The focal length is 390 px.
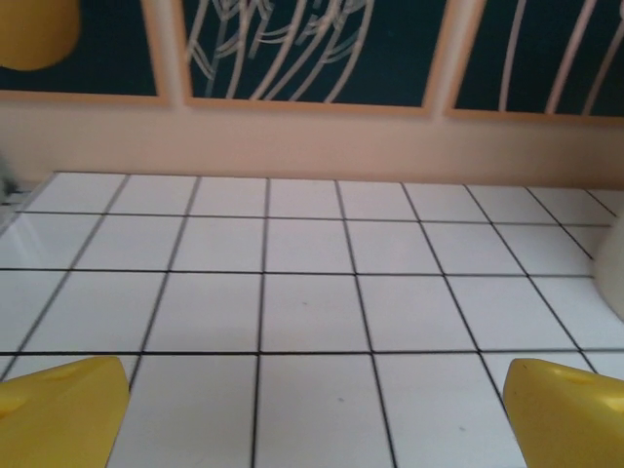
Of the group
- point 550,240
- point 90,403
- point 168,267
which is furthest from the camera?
point 550,240

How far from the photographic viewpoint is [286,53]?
470mm

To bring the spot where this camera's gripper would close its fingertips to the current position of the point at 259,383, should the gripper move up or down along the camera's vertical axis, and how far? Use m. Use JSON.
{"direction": "down", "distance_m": 0.085}

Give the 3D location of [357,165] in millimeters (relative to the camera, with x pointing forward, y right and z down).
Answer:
(571, 70, -105)

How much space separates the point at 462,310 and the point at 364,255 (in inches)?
4.72

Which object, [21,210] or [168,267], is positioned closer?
[168,267]

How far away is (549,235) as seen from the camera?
50.0 cm

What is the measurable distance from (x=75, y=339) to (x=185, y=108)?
311mm

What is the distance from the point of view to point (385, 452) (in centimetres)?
27.5

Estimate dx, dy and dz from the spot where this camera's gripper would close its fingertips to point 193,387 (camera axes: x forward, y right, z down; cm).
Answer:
(21.1, -9.4, 8.6)

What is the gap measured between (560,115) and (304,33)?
0.381 m

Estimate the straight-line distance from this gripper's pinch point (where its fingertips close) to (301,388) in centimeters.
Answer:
23.4

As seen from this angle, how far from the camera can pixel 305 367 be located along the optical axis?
0.326m

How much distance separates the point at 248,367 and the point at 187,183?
30.9 cm

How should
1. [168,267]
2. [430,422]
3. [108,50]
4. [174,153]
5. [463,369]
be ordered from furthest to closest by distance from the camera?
[174,153] > [108,50] > [168,267] > [463,369] > [430,422]

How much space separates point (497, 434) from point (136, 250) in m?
0.387

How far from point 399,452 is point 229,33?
0.461m

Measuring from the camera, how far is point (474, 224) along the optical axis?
1.670 ft

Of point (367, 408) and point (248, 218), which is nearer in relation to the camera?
point (367, 408)

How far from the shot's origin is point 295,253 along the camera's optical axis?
44.0cm

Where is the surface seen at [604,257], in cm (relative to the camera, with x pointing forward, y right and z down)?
(44.3, 34.2, 2.5)

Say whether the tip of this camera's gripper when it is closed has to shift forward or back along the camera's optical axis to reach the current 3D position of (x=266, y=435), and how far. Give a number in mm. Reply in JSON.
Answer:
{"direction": "forward", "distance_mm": 185}

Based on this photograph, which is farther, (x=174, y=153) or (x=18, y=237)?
(x=174, y=153)

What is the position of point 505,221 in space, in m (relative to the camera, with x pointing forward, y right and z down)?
(0.518, 0.264, -0.019)

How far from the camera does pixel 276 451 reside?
0.887ft

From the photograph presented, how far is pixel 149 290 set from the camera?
1.252 ft

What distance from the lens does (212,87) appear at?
0.488 m
